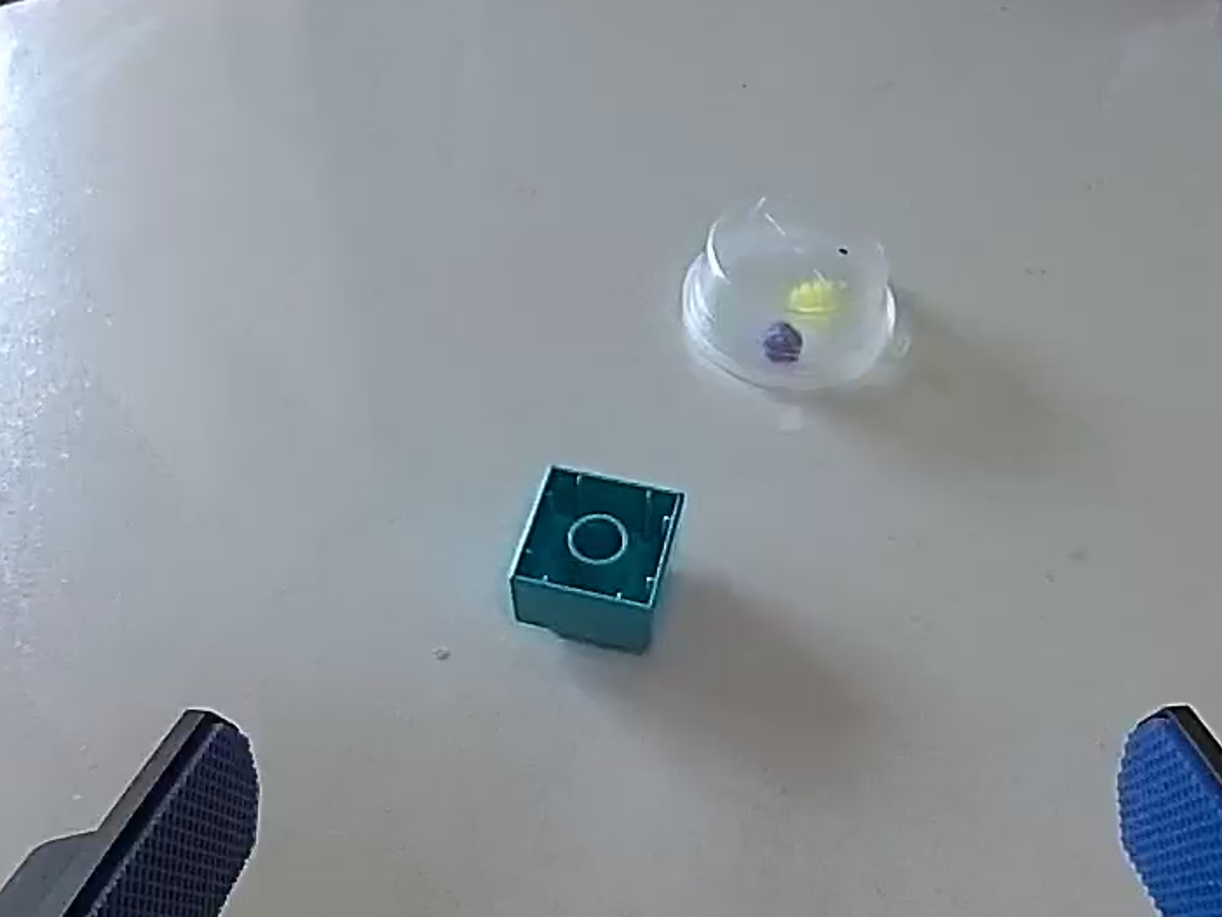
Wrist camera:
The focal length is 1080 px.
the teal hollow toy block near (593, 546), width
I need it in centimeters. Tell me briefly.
The teal hollow toy block near (593, 546) is roughly 3.2 centimeters across.
